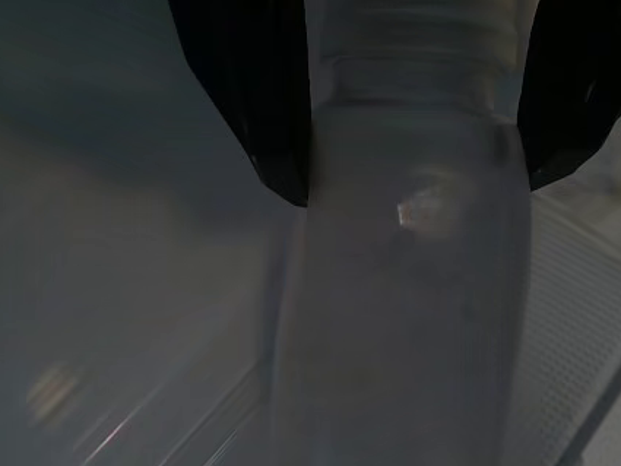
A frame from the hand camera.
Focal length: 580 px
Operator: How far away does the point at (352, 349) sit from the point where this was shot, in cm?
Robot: About 10.0cm from the camera.
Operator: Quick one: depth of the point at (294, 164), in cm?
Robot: It's 8.9cm away.
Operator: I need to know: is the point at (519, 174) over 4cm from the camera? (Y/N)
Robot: Y
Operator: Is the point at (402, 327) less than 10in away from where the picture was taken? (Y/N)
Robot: Y
